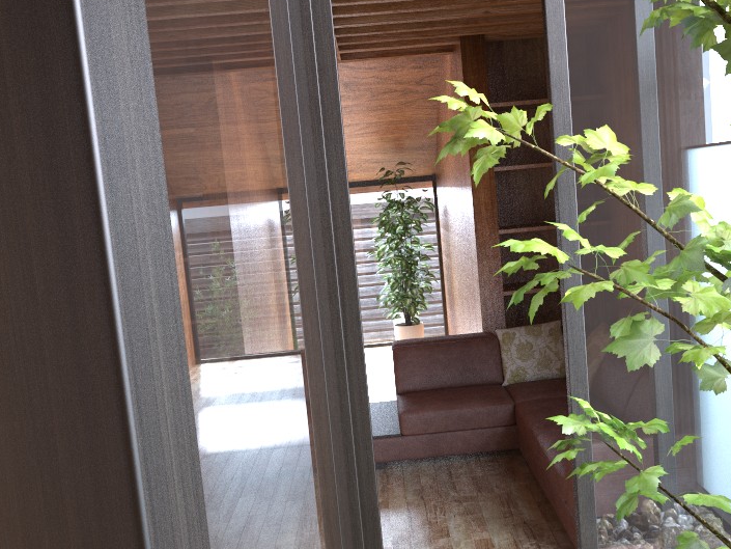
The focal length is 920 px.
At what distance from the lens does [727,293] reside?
5.69 feet

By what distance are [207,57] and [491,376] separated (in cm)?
458

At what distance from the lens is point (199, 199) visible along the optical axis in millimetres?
677

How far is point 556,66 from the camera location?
7.17 ft

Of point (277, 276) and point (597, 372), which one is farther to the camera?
point (597, 372)

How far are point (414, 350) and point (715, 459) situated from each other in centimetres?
307

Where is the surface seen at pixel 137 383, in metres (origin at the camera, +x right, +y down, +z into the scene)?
(-0.05, 0.02, 0.19)

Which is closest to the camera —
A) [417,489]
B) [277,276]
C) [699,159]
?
[277,276]

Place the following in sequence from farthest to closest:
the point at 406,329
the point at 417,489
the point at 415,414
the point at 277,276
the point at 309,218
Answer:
the point at 406,329 → the point at 415,414 → the point at 417,489 → the point at 309,218 → the point at 277,276

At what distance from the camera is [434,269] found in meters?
8.61

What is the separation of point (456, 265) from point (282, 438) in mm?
6079

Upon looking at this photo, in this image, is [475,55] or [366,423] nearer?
[366,423]

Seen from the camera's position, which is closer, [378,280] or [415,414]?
[415,414]

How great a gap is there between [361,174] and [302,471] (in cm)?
731

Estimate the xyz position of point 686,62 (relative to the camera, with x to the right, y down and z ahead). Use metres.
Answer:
(0.78, -0.51, 2.20)

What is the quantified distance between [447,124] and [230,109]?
2.64 ft

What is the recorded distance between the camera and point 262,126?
1.14m

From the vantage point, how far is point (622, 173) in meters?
2.23

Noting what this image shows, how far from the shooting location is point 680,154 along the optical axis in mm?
2220

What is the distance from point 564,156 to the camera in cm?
220

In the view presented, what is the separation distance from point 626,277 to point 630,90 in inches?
42.0

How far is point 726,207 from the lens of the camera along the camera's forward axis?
2.23 m

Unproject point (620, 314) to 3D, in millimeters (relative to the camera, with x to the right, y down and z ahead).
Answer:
(636, 101, 2258)
